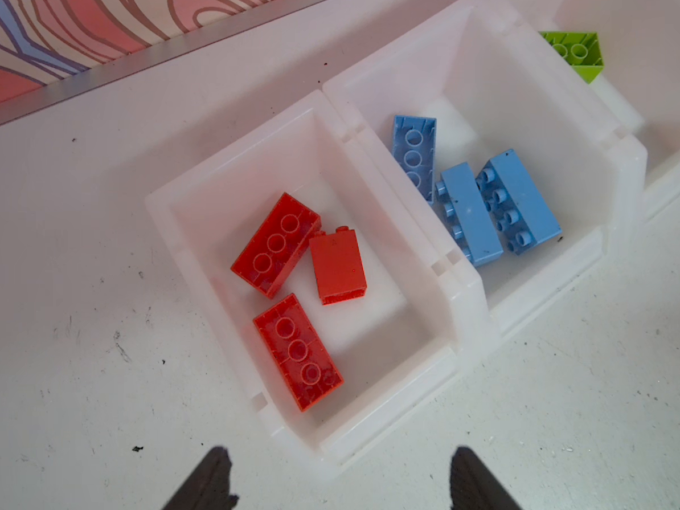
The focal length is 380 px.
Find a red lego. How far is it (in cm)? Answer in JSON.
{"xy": [285, 328], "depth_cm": 25.4}
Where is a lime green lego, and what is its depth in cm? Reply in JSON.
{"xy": [573, 43], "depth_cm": 31.1}
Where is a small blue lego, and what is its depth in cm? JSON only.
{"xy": [414, 129], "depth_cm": 28.5}
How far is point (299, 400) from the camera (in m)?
0.243
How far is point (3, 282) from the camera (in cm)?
28.9
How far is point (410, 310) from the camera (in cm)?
27.4
